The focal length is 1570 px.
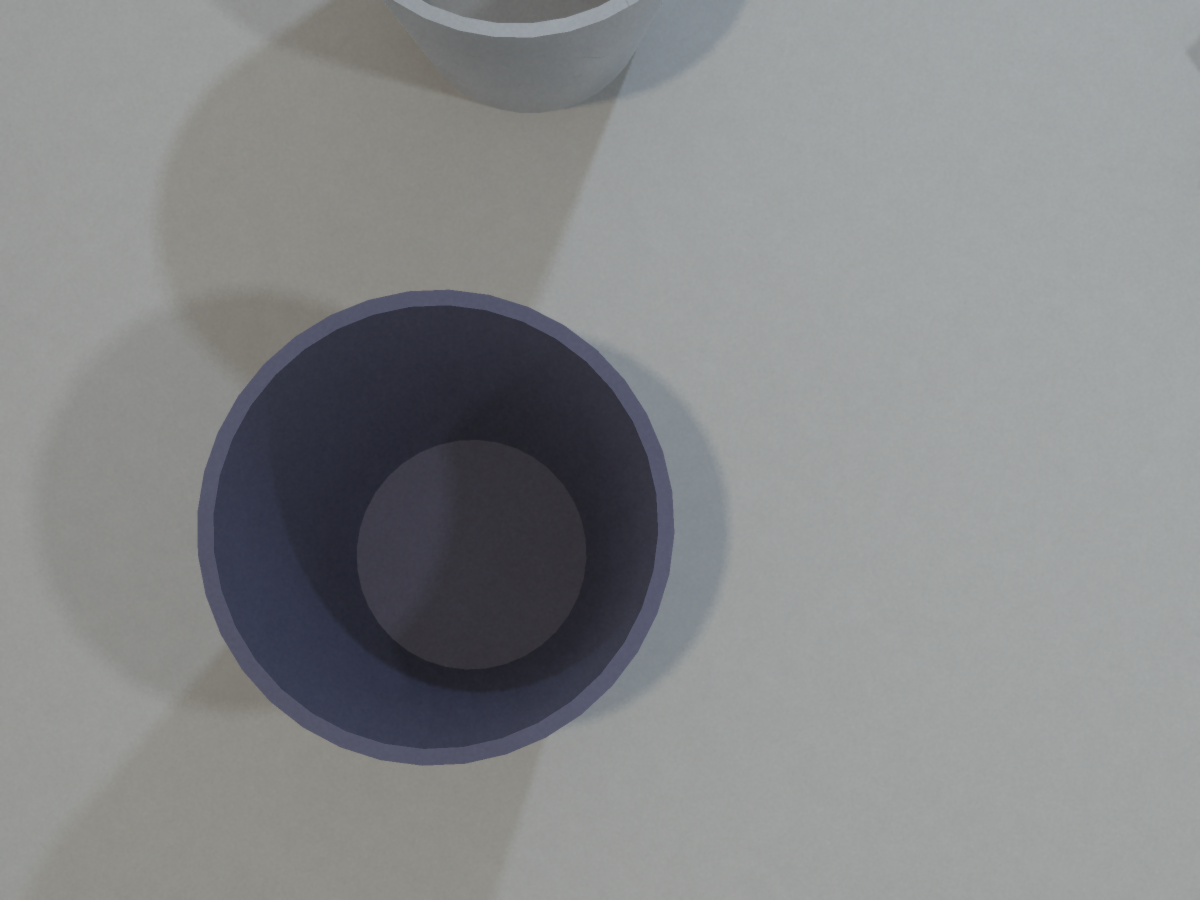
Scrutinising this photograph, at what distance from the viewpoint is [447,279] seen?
393mm

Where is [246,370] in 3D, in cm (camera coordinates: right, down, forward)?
(-8.8, -2.0, 39.0)

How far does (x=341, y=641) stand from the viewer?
0.341 metres

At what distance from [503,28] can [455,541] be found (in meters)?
0.126

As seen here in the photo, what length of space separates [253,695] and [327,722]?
101 millimetres

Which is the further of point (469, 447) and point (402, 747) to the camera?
point (469, 447)

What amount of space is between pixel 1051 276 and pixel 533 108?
0.448 feet

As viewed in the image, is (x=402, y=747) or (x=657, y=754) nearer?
(x=402, y=747)

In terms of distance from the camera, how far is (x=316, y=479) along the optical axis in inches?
13.44

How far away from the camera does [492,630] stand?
378 millimetres

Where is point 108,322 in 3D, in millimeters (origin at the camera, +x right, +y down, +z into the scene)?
(-122, -32, 391)

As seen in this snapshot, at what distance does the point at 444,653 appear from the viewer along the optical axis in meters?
0.378

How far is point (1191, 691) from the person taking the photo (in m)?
0.382

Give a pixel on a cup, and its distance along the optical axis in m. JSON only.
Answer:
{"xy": [435, 527], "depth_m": 0.381}

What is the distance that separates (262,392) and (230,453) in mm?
13

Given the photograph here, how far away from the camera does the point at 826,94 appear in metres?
0.400

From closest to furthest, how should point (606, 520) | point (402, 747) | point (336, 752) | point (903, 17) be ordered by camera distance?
point (402, 747), point (606, 520), point (336, 752), point (903, 17)

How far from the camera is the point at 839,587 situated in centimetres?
38.5
